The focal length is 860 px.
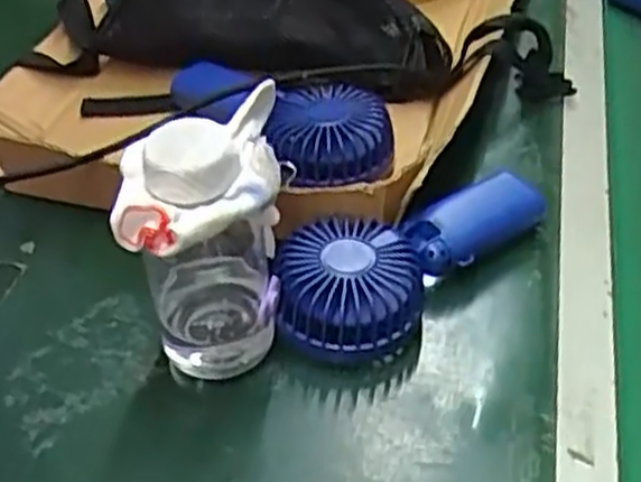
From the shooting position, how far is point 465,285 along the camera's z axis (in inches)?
21.16

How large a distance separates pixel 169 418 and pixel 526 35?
14.81 inches

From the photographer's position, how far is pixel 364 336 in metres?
0.473

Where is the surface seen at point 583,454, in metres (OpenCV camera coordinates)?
(0.135, 0.110, 0.451)

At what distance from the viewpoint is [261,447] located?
45.6 cm

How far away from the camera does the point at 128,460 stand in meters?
0.450

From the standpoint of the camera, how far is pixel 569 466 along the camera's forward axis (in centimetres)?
44.9

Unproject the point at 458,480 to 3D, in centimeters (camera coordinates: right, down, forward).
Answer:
(6.9, 11.9, 43.3)

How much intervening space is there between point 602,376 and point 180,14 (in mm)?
408

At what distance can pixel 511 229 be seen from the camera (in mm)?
541

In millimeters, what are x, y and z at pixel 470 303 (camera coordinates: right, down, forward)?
(91, 38, 526)

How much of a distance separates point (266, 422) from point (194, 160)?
0.158 m

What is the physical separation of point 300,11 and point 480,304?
0.261 meters

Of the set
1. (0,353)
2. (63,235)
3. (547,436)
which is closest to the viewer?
(547,436)

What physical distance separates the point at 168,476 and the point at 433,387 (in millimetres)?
148

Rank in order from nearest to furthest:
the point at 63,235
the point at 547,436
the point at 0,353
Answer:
the point at 547,436
the point at 0,353
the point at 63,235

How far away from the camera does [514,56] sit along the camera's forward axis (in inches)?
24.64

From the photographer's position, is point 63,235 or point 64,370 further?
point 63,235

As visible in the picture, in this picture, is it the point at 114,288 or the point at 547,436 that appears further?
the point at 114,288

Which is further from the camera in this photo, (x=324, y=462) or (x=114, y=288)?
(x=114, y=288)

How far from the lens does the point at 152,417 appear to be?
0.469 m

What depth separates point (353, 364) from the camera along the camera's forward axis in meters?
0.479

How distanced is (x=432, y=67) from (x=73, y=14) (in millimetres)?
287
